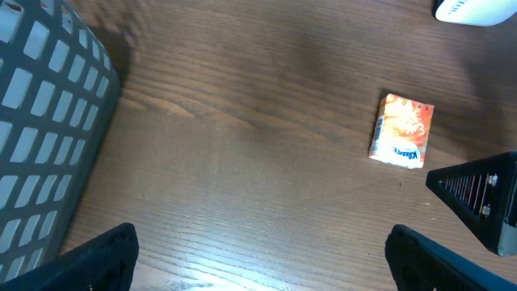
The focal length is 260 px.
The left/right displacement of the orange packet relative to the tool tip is 16.0 centimetres right.
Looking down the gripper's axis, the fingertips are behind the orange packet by 20.4 centimetres.
